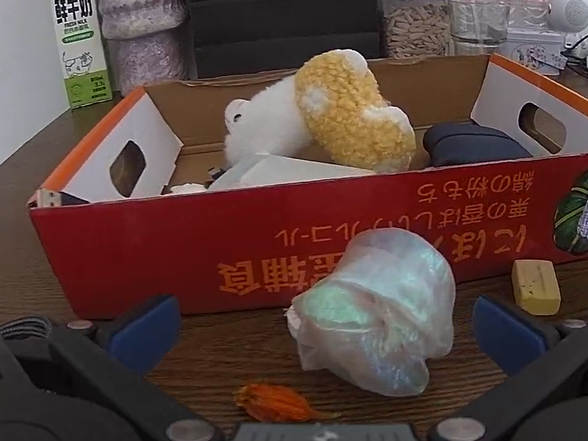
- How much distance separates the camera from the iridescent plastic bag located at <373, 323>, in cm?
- About 15.1 cm.
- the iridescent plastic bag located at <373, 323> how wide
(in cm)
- About 5.2 cm.
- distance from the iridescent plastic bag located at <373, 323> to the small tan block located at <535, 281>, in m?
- About 0.106 m.
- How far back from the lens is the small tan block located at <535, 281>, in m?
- About 0.211 m.
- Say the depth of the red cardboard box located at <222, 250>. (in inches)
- About 7.9 in.
